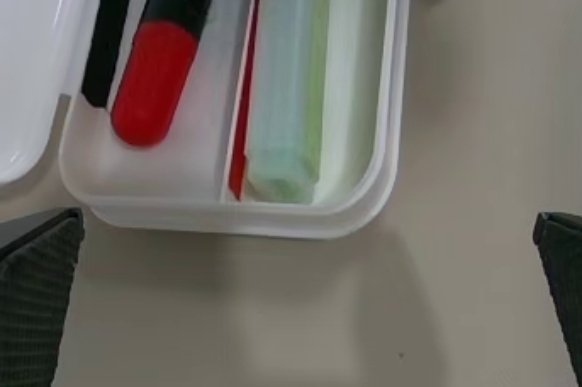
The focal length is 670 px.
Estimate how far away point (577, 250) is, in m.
0.090
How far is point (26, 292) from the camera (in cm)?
7.8
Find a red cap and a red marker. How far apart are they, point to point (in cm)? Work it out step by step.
Red cap: pixel (163, 50), depth ≈ 16.3 cm
Red marker: pixel (179, 0), depth ≈ 16.6 cm
Offset in the image plane ≈ 1.3 cm
Depth offset = 16.6 - 16.3 = 0.3 cm
Total distance = √(offset in the image plane² + depth offset²) = √(1.3² + 0.3²) = 1.3 cm
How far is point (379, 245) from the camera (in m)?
0.154
